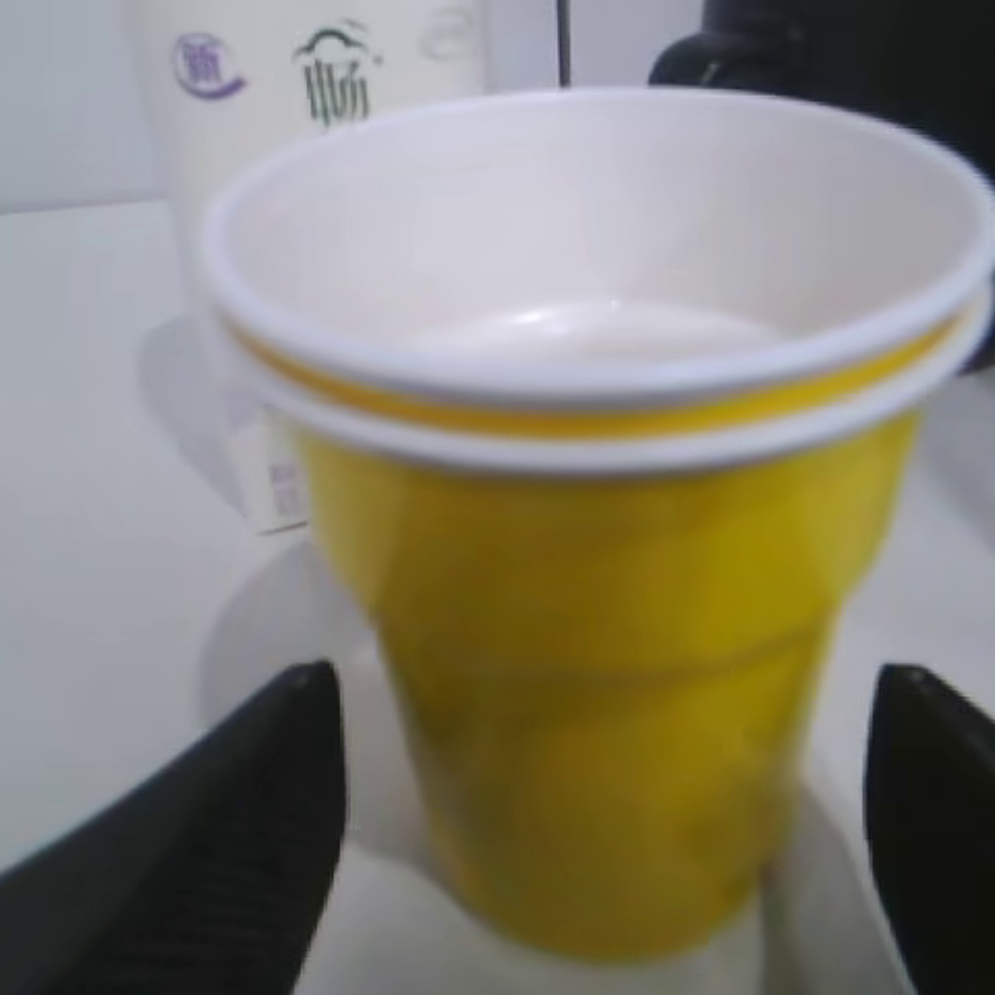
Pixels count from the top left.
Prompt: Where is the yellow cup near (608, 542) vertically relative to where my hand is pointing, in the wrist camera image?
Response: I'd say 1.7 in up.

